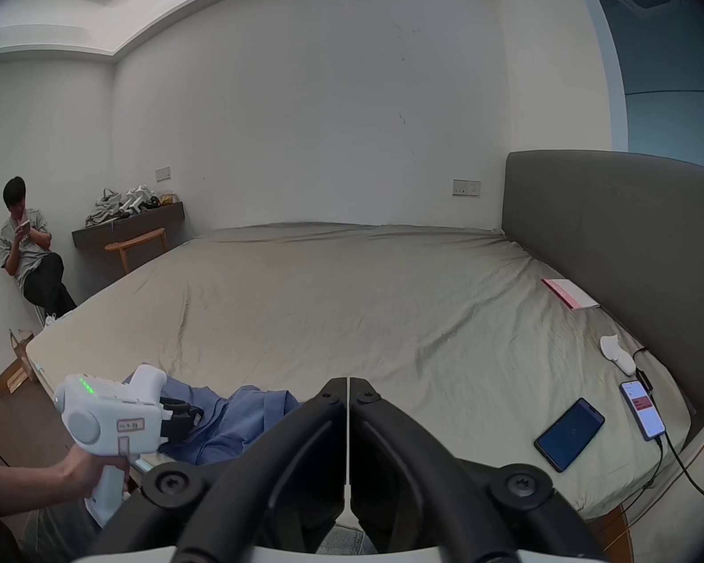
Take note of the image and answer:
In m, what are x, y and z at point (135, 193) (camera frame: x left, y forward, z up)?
(1.508, 1.253, 0.604)

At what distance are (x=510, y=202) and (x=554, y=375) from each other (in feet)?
3.804

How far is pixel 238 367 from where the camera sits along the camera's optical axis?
0.462 meters

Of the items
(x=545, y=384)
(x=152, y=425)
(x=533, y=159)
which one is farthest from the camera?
(x=533, y=159)

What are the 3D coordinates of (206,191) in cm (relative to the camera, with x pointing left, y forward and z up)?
(104.2, 153.2, 63.6)

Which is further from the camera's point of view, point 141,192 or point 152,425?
point 141,192

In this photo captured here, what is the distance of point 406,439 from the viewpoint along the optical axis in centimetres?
6.5

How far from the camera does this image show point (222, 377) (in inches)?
17.04

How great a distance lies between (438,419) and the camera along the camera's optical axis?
35.0cm

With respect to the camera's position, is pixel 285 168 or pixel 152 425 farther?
pixel 285 168

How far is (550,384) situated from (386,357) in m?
0.345

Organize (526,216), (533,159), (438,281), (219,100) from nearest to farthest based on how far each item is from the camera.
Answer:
(438,281) < (533,159) < (526,216) < (219,100)

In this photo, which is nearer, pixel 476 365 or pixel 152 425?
pixel 152 425

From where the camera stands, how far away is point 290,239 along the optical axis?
1269mm

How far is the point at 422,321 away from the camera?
599 millimetres

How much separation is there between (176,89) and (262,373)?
208.3cm

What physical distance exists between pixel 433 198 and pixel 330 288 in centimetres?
98.1

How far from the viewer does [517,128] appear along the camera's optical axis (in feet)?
3.509

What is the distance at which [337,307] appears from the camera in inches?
26.33

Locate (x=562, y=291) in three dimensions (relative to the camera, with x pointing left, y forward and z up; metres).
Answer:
(-0.729, 0.677, -0.039)

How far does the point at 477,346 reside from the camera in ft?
1.639

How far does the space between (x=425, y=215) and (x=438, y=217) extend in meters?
0.078

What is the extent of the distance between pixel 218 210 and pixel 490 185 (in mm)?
1808
